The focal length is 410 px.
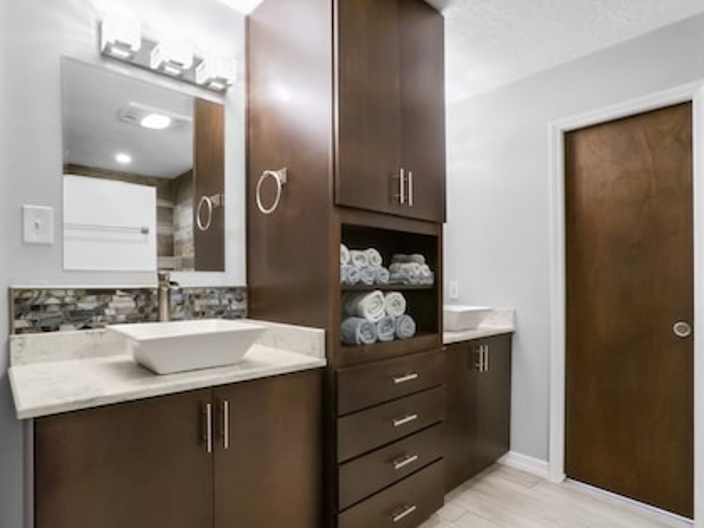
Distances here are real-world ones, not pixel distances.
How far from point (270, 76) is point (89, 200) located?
88 cm

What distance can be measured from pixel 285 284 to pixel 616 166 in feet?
6.26

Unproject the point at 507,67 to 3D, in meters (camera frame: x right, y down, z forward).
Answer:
(0.92, -1.17, 2.55)

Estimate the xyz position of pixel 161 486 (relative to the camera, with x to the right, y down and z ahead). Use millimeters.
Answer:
(-502, 588, 1047)

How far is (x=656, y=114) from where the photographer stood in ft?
7.16

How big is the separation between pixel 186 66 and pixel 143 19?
9.2 inches

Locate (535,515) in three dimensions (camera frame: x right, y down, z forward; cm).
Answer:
(90, 124, 202)

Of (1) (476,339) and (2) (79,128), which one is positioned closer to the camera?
(2) (79,128)

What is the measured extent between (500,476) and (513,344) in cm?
79

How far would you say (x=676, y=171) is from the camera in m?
2.10

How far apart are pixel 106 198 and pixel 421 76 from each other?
1408 mm

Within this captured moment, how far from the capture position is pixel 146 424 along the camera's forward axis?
1.03 meters

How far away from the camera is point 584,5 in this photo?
2002 mm

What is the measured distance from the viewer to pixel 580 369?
7.85ft

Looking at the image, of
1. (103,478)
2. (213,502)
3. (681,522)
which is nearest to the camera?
(103,478)

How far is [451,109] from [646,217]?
1.42 m

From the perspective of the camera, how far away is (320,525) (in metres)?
1.43

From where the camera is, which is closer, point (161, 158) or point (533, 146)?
point (161, 158)

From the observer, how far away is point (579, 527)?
1.94 meters

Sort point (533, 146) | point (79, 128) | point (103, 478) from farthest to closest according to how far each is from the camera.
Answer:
point (533, 146) > point (79, 128) > point (103, 478)

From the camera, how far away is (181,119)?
67.3 inches

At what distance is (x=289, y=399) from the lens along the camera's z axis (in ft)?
4.40

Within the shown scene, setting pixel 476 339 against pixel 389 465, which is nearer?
pixel 389 465
